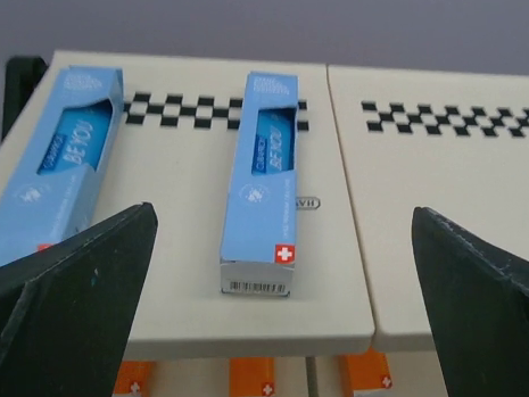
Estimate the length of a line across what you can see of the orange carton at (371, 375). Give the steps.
Actual size ~ 4.0 cm
Opposite edges: (342, 379), (389, 373)
Size in pixels = sqrt((389 - 342)**2 + (379 - 373)**2) = 47 px
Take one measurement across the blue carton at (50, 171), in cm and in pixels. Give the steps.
Actual size ~ 4.4 cm
Opposite edges: (21, 158), (97, 194)
Size in pixels = sqrt((97 - 21)**2 + (194 - 158)**2) = 84 px
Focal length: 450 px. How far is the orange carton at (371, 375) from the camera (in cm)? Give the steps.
Distance = focal length * actual size / size in pixels = 450 * 4.0 / 47 = 38.3 cm
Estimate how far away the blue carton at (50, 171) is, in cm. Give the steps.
Distance = focal length * actual size / size in pixels = 450 * 4.4 / 84 = 23.6 cm
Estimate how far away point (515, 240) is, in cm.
27.9
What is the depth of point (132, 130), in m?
0.315
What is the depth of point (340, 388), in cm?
39.0
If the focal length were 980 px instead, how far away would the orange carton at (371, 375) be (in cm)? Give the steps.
Distance = focal length * actual size / size in pixels = 980 * 4.0 / 47 = 83.4 cm
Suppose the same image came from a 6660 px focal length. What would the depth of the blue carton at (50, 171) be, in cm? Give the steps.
Distance = focal length * actual size / size in pixels = 6660 * 4.4 / 84 = 348.9 cm
